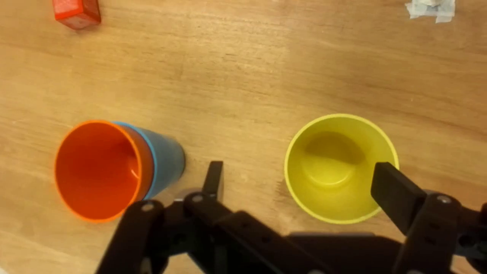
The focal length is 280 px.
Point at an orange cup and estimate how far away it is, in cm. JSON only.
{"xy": [104, 164], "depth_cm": 26.5}
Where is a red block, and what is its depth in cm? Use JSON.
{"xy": [77, 12], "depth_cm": 30.1}
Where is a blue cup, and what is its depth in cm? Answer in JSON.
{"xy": [166, 149], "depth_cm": 25.7}
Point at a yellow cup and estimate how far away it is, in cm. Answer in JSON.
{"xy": [340, 144], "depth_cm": 27.1}
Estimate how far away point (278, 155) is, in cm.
28.8
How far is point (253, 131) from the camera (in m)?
0.29
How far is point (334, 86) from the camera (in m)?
0.28
